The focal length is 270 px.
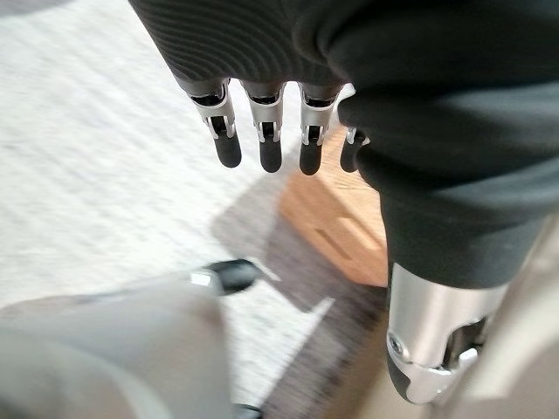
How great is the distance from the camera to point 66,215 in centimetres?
50.4

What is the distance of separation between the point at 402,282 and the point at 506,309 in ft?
1.484

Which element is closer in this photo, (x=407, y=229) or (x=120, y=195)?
(x=407, y=229)

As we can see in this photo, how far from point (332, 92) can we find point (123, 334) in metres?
0.191

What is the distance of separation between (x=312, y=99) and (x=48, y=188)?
1.924 ft

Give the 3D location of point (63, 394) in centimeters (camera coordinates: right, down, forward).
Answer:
(-10.0, 7.7, 12.0)

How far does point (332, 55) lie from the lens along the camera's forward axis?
0.190ft

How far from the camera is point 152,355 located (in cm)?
18.2

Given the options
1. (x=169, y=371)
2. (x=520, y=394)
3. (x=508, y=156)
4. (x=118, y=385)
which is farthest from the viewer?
(x=520, y=394)

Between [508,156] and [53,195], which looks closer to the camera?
[508,156]

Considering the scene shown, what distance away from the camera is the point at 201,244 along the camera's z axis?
0.552 m

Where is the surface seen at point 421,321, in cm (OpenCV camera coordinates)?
(3.5, 2.5, 7.1)

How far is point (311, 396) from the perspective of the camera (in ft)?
1.843

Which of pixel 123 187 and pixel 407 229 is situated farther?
pixel 123 187

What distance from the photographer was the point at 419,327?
72 millimetres

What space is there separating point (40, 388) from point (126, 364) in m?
0.047

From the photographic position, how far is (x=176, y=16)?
0.066m

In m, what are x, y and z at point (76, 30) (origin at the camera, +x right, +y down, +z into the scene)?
(-0.432, -0.402, 0.555)

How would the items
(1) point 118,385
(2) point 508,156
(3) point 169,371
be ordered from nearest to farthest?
(2) point 508,156, (1) point 118,385, (3) point 169,371

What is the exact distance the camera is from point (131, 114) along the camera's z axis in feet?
1.831

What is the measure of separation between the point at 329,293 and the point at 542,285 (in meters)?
0.353

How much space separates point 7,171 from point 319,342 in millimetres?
684

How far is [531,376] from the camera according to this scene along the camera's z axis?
1.079ft
